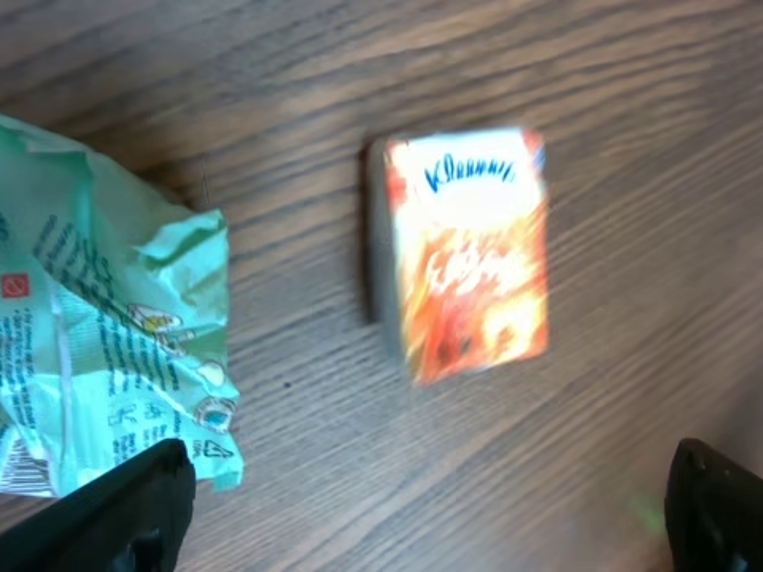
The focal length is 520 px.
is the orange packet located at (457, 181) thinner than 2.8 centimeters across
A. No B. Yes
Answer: A.
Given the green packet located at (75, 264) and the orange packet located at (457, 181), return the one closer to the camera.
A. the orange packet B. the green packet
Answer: B.
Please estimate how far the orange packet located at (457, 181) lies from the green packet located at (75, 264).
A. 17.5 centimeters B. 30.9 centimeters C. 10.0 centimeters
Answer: C.
